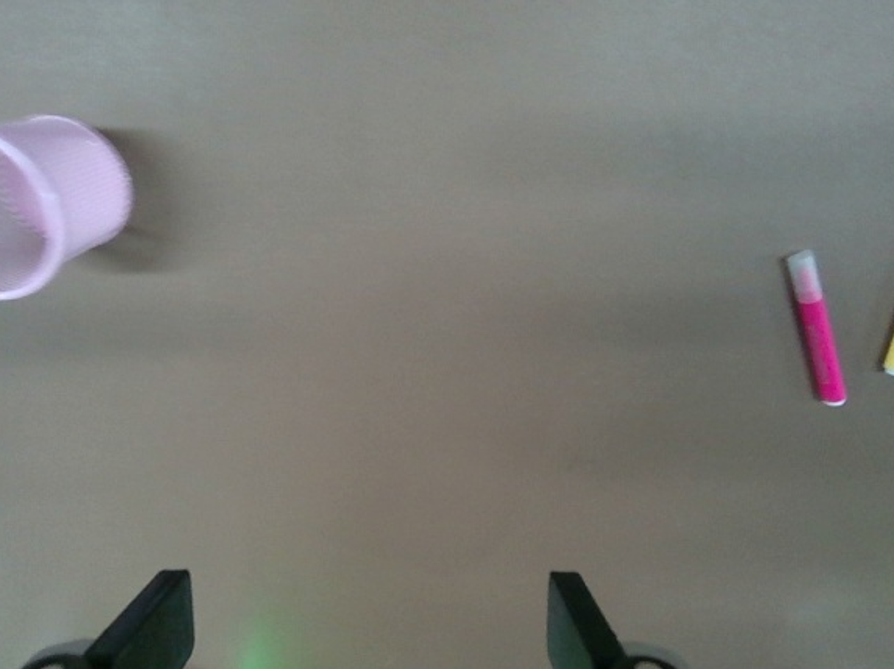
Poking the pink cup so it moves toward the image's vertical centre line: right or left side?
Left.
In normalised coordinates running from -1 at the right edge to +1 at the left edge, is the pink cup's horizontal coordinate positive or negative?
Positive.
